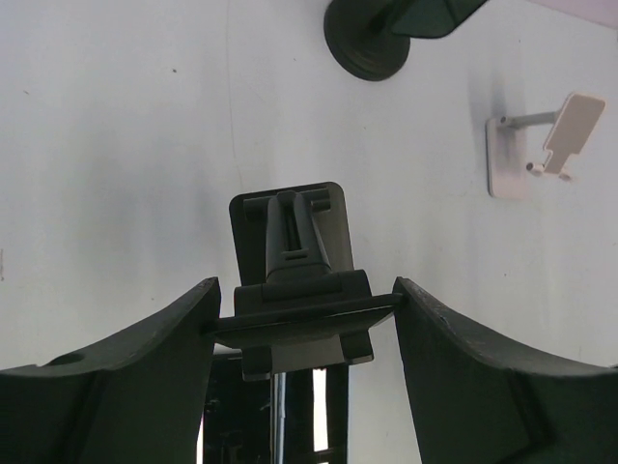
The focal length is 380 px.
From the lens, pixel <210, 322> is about 121 mm away.
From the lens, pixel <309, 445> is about 372 mm away.
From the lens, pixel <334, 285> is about 135 mm away.
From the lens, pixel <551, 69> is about 580 mm away.
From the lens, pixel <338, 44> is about 422 mm away.
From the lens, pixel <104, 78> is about 337 mm away.
